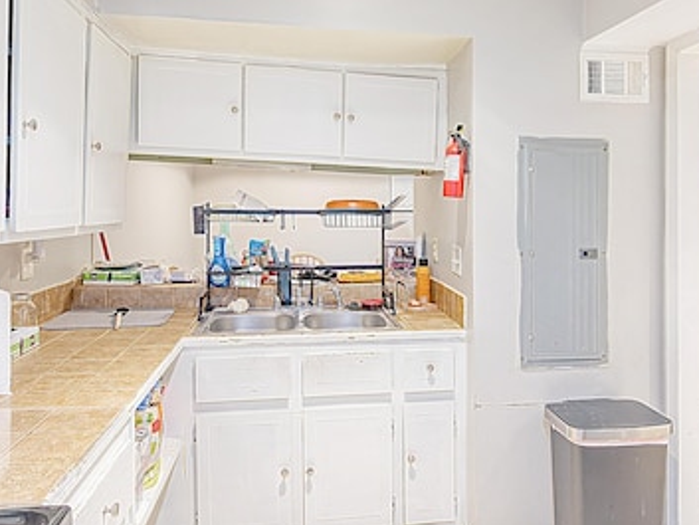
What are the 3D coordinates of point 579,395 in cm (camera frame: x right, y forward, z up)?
(97, 276, -56)

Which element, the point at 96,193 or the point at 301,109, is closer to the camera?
the point at 96,193

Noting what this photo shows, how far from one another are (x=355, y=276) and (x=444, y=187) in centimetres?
86

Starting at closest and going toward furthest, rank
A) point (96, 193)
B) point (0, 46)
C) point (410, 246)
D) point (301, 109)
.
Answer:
1. point (0, 46)
2. point (96, 193)
3. point (301, 109)
4. point (410, 246)

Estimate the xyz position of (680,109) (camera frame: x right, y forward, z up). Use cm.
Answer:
(136, 271, 62)

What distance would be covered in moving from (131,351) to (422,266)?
1.58 m

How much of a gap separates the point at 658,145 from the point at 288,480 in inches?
81.8

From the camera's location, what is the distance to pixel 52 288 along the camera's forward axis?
3029 millimetres

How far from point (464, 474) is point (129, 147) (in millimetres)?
2005

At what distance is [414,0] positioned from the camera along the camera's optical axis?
2.71 meters

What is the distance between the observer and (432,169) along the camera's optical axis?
3179 mm

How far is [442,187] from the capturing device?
3.17 metres

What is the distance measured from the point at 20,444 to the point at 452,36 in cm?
212

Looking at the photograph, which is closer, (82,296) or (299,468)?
(299,468)

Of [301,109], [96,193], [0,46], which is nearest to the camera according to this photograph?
[0,46]

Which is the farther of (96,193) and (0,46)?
(96,193)

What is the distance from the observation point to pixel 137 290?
131 inches

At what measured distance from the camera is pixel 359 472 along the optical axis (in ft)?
9.03

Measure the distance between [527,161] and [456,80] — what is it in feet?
1.80

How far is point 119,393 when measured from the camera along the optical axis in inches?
74.6

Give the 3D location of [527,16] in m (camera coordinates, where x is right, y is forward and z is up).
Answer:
(0.73, 2.74, 0.99)

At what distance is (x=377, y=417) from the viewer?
276 centimetres

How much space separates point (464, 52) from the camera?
288cm
